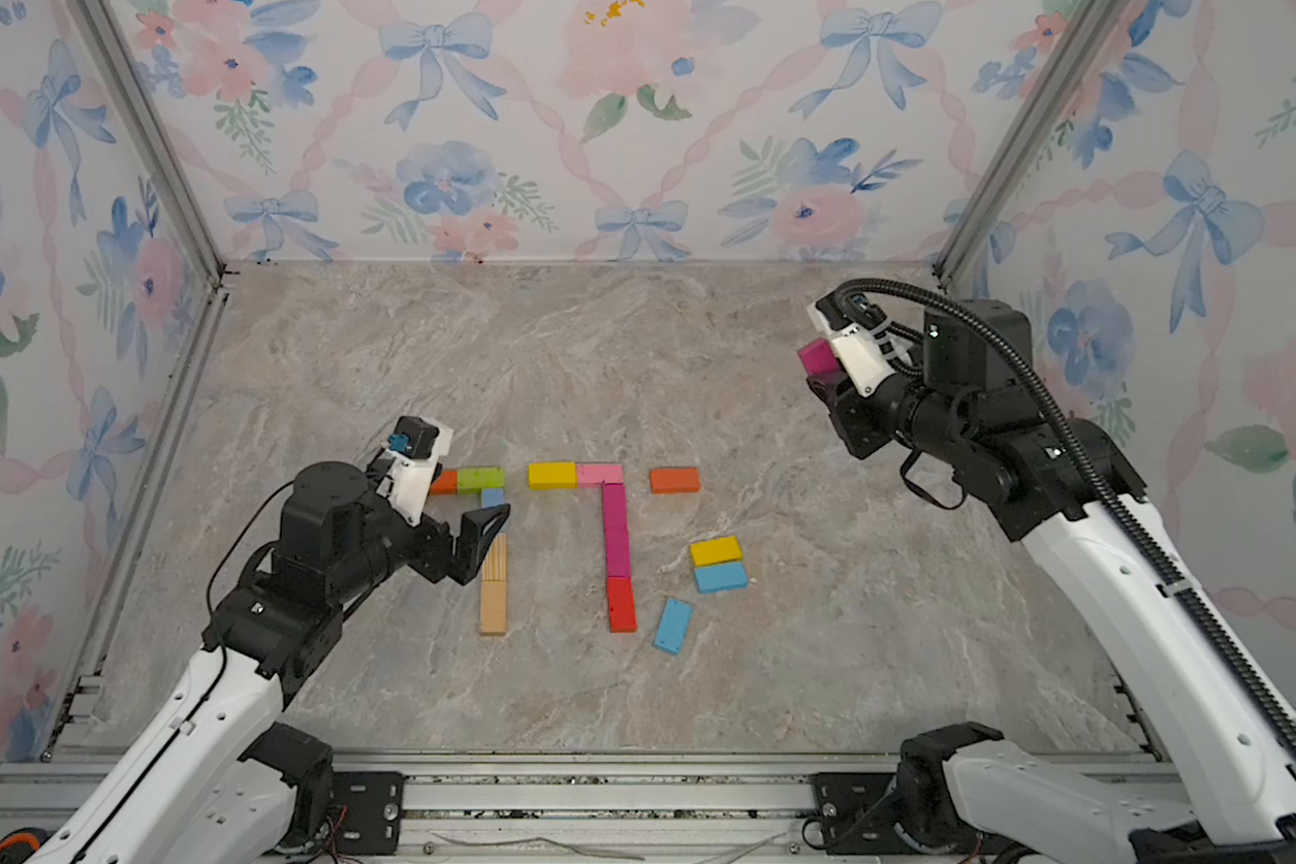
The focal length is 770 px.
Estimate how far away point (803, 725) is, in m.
0.815
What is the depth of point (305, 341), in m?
1.147
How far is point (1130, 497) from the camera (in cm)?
48.2
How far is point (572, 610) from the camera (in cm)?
89.0
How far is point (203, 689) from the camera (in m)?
0.522
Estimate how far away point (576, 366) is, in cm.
111.6
